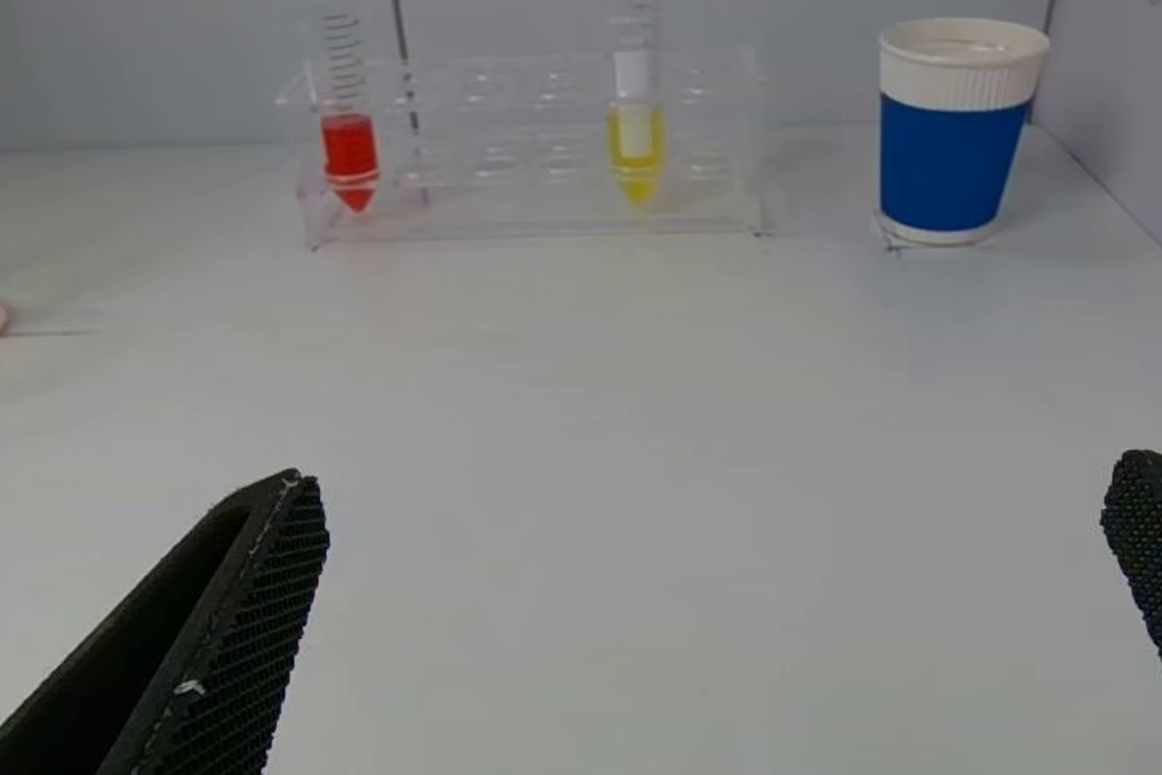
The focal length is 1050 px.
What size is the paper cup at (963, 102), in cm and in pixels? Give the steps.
Actual span ~ 11.0 cm
Endpoints: (963, 18), (963, 242)
Apparent span = 242 - 18 = 224 px
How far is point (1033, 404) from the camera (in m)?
0.406
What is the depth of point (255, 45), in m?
0.644
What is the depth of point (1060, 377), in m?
0.420
